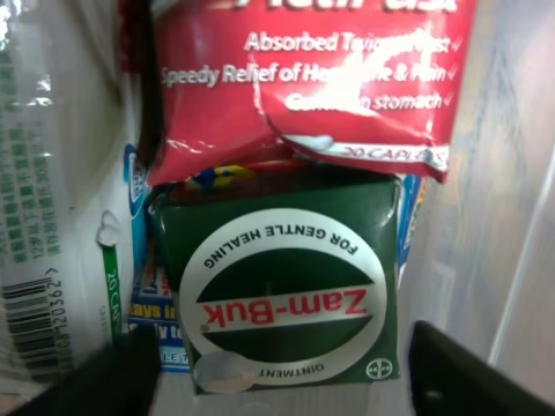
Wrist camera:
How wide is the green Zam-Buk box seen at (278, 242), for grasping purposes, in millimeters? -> 58 mm
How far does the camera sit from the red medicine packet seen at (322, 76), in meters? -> 0.068 m
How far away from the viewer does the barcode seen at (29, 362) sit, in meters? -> 0.073 m
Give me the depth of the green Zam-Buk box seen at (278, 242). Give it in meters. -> 0.092 m
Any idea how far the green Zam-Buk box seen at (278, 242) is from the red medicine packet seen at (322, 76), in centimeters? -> 4.1 cm
